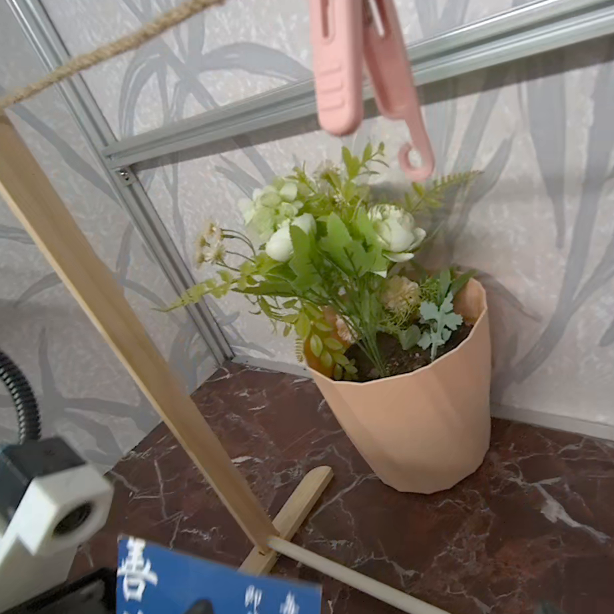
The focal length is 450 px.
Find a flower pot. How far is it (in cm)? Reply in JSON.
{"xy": [416, 418], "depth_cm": 42.7}
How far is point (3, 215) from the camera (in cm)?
66.0
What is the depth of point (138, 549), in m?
0.20
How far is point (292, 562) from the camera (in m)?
0.51
